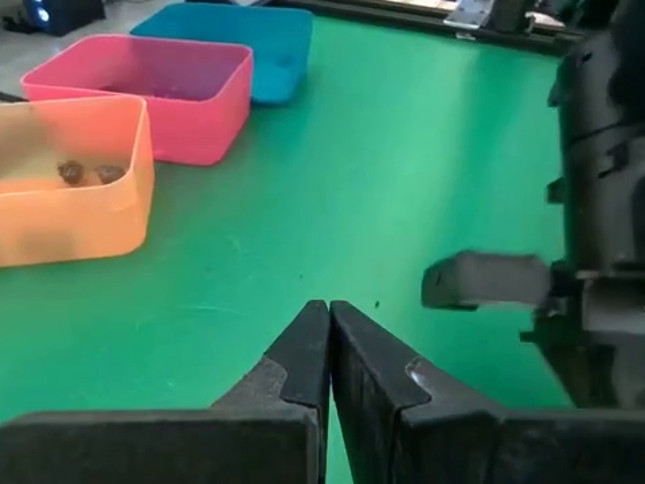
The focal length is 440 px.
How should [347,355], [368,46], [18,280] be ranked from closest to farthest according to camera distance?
1. [347,355]
2. [18,280]
3. [368,46]

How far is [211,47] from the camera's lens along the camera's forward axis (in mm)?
443

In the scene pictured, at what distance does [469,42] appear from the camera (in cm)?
63.5

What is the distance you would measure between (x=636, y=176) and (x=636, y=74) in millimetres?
43

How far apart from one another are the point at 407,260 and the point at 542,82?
364 mm

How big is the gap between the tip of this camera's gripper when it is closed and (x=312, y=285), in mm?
181

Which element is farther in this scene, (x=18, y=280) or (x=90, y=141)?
(x=90, y=141)

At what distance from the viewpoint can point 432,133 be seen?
0.45 metres

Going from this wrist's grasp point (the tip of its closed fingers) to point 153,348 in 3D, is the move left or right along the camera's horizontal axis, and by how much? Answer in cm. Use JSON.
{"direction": "left", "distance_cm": 10.1}

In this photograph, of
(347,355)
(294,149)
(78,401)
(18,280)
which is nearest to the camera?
(347,355)

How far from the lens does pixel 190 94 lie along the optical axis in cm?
46.9

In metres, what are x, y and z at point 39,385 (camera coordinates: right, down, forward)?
(-0.158, 0.080, 0.229)

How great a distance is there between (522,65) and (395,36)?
0.18 meters

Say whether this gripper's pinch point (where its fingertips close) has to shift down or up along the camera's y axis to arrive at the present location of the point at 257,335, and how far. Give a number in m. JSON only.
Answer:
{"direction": "down", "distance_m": 0.036}

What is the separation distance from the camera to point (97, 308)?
0.885 feet

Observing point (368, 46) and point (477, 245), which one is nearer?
point (477, 245)

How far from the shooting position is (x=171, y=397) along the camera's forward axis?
0.23 meters

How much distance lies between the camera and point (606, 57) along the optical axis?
18.4 cm

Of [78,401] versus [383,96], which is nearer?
[78,401]

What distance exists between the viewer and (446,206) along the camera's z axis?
1.178ft

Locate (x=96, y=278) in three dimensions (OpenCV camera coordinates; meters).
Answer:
(-0.157, 0.026, 0.288)

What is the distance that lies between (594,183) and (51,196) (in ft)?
0.92

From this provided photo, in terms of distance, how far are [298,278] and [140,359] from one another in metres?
0.11

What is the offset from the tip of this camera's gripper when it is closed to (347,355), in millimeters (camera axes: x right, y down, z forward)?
(3, 2, -27)

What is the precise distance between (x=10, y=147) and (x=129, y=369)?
24.1 centimetres

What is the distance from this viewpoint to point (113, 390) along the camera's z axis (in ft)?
0.75

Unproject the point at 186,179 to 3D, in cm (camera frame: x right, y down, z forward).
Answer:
(-12.1, -5.5, 37.7)
